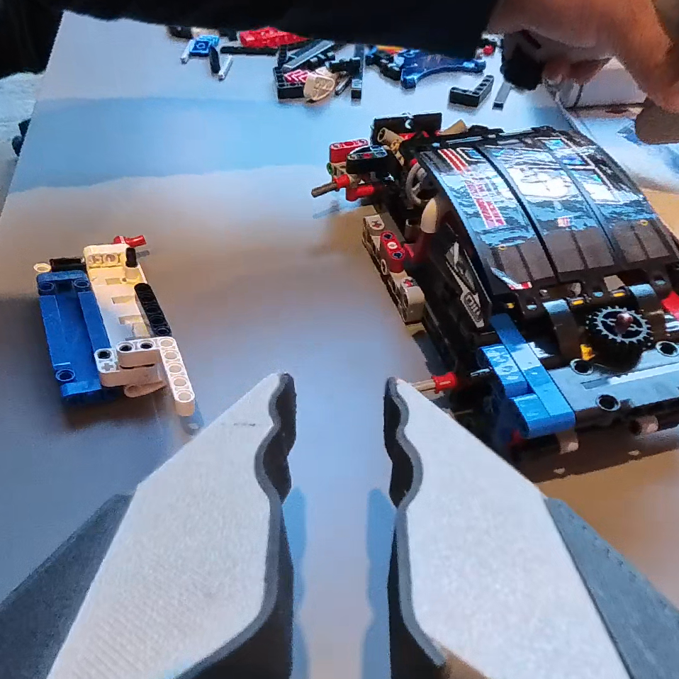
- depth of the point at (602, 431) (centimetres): 22.8
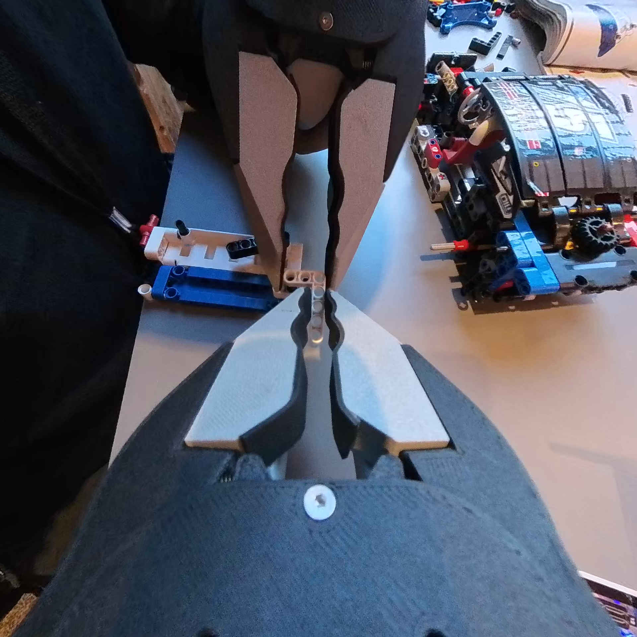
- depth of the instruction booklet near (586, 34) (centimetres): 26.8
